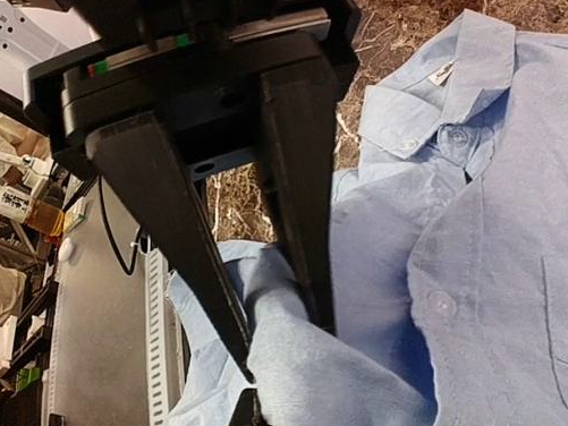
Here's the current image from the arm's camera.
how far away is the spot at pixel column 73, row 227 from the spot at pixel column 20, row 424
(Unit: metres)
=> 0.480 m.
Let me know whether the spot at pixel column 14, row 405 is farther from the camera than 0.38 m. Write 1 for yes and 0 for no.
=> 1
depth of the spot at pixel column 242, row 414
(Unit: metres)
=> 0.079 m.
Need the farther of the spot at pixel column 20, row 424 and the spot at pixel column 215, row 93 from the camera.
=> The spot at pixel column 20, row 424.
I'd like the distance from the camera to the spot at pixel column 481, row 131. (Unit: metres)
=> 0.240 m.
